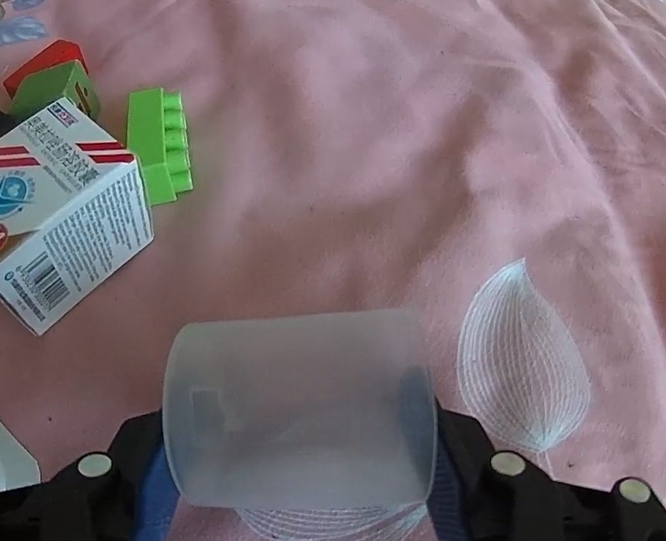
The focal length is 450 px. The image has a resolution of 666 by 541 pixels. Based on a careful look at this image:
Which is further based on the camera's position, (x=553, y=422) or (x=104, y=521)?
(x=553, y=422)

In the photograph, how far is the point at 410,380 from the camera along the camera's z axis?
92 mm

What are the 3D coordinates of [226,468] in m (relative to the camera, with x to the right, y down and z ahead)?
(-0.021, 0.041, 0.085)

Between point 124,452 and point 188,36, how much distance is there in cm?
19.5

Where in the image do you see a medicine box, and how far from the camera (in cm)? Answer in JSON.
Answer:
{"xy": [48, 199], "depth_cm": 10.1}

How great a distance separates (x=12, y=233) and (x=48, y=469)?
0.231ft

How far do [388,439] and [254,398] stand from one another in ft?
0.095

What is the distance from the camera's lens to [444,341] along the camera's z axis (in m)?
0.132

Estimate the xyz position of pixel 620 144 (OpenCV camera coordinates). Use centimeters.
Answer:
(14.7, -6.3, 18.9)

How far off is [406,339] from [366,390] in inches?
0.61

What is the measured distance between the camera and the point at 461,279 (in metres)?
0.143

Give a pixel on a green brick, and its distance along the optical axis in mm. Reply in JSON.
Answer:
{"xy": [162, 148], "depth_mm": 142}

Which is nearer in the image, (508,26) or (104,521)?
(104,521)

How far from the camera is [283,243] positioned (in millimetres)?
148

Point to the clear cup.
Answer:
[302, 409]

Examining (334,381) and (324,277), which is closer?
(334,381)

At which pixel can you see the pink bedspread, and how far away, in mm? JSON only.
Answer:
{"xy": [379, 96], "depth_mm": 182}

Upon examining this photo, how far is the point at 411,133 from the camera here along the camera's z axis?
6.83 inches

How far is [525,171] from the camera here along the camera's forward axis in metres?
0.170

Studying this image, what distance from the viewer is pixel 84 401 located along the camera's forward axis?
11.8 cm

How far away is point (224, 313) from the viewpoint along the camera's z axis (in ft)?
0.444
